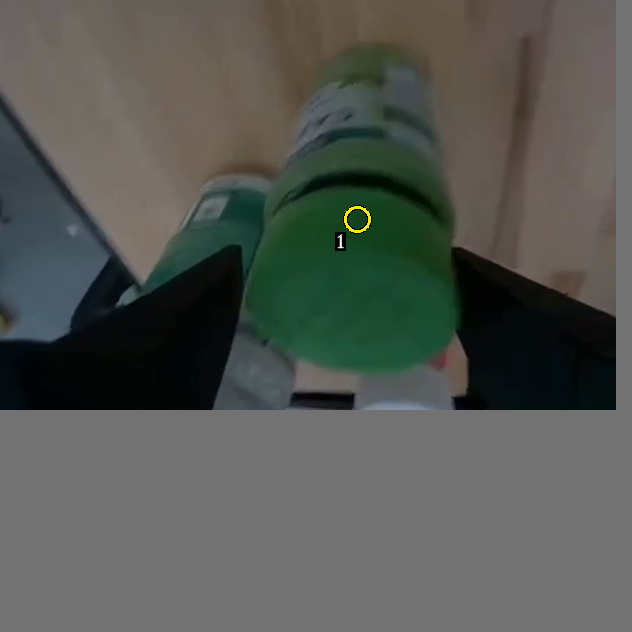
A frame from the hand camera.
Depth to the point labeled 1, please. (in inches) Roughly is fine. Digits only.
3
